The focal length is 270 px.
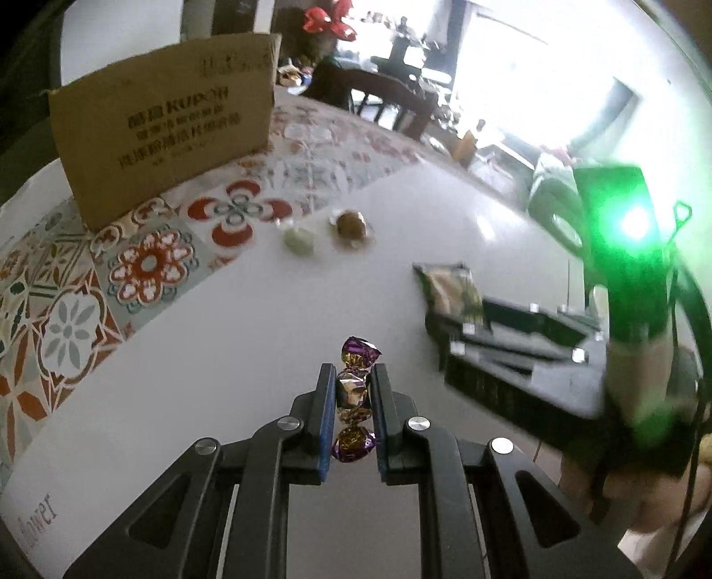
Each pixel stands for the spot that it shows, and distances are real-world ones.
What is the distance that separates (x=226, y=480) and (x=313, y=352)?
0.329ft

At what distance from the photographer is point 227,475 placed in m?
0.06

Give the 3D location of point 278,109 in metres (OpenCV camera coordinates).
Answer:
(-0.132, -0.344, 0.385)

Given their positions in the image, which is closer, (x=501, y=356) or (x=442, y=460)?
(x=442, y=460)

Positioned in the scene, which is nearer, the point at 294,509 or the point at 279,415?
the point at 294,509

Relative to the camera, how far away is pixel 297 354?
155mm

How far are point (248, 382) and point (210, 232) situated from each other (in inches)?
5.04

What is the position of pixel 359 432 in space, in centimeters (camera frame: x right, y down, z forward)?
(0.3, 5.3, 10.4)

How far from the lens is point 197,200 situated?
21.4 centimetres

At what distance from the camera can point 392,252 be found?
22.1 cm

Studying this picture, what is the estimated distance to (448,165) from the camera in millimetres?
366

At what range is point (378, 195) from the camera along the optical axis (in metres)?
0.27

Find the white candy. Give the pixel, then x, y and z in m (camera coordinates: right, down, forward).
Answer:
(299, 238), at (-0.039, -0.048, 0.195)

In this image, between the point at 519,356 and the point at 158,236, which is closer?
the point at 519,356

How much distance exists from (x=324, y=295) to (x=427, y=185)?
218mm

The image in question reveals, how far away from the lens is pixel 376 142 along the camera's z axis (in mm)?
354

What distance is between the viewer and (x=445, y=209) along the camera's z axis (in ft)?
0.93

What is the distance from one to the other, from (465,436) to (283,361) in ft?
0.39

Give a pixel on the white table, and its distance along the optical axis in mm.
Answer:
(249, 312), 164 mm
